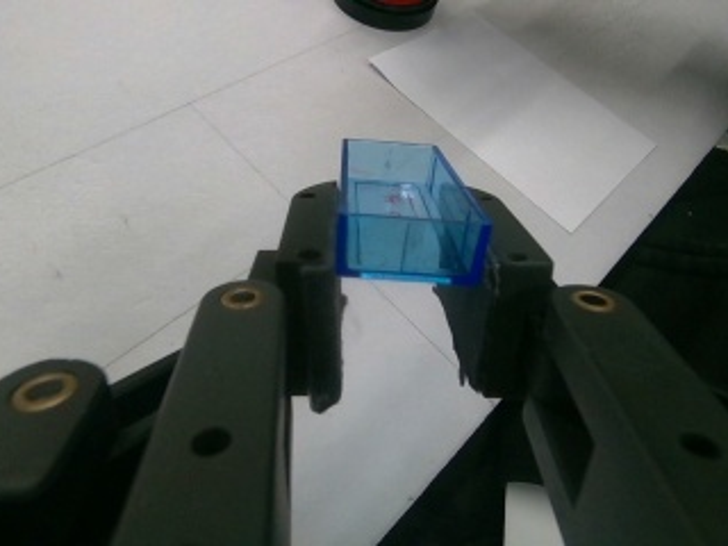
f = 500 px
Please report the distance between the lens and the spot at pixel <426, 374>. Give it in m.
Looks like 0.197 m.

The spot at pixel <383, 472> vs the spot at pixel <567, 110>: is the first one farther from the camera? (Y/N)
N.

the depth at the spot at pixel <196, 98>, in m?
Around 0.245 m.

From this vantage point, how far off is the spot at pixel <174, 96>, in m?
The depth is 0.243 m.

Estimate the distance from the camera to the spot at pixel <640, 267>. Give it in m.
Around 0.271 m.

